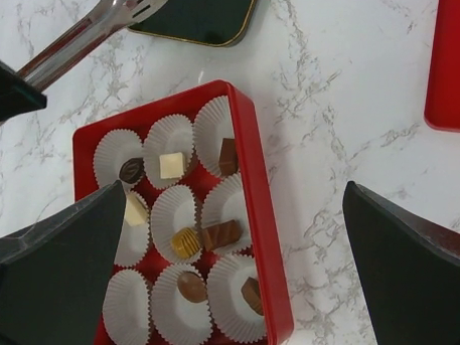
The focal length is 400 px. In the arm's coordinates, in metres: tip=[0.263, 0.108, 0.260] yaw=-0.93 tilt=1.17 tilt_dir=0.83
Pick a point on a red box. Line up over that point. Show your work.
Red box: at (185, 103)
Going straight down, the gripper lands at: (342, 224)
Error right in the image: about -0.145 m
Error up in the image: about 0.128 m
Image right, in the arm's axes = (cos(yaw), sin(yaw)) = (cos(-0.93), sin(-0.93)) = (0.598, -0.802)
Image up, in the arm's axes = (-sin(yaw), cos(yaw)) = (0.802, 0.598)
Move = error right * image right + error up * image up = -0.145 * (0.598, -0.802) + 0.128 * (0.802, 0.598) = (0.016, 0.193) m
Target = tip + move = (0.263, 0.108) + (0.016, 0.193) = (0.279, 0.301) m
Length of the move = sqrt(0.016^2 + 0.193^2) = 0.194 m
Lined up to begin with (within 0.02 m)? 0.194 >= 0.02, so no
